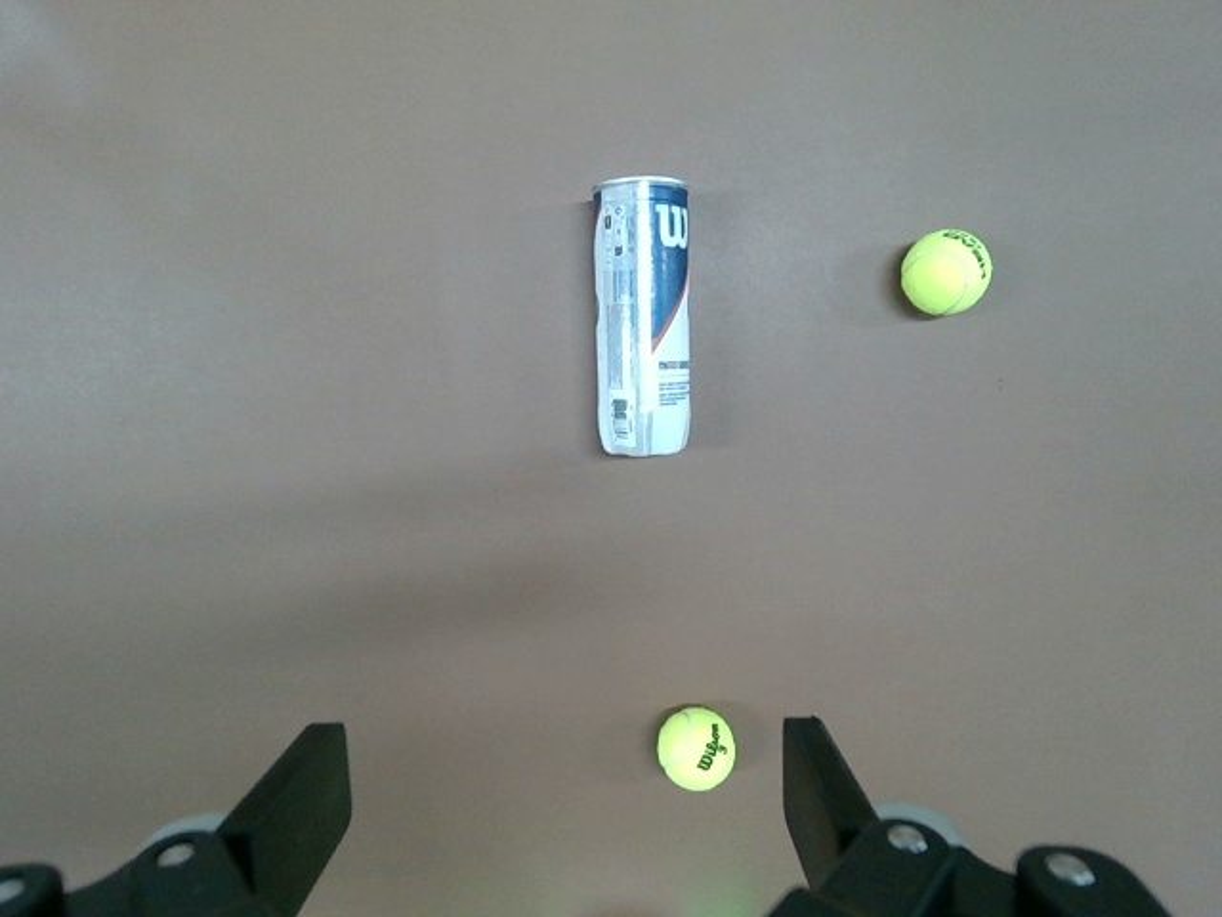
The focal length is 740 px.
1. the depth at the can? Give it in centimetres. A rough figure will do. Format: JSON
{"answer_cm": 56}
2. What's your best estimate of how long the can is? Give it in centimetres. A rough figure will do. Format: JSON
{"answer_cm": 21}
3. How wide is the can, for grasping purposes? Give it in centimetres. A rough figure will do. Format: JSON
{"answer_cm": 7}
